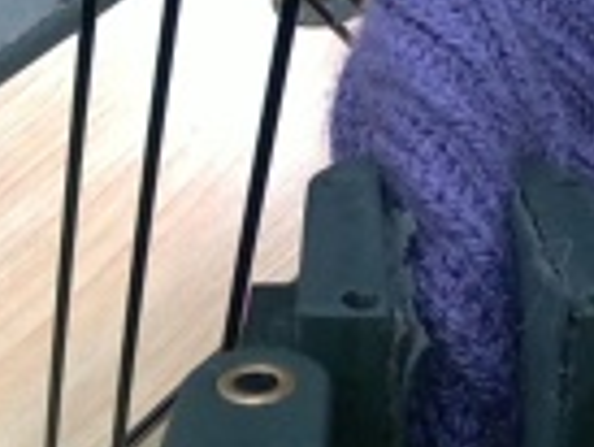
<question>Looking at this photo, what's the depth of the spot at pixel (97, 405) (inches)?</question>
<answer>12.3 in</answer>
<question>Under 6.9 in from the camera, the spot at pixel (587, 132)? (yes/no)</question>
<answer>yes</answer>
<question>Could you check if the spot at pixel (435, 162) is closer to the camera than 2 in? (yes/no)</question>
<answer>no</answer>
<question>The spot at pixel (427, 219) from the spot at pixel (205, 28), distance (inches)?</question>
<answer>13.8 in</answer>
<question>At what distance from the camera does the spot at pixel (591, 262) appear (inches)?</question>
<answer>3.2 in</answer>
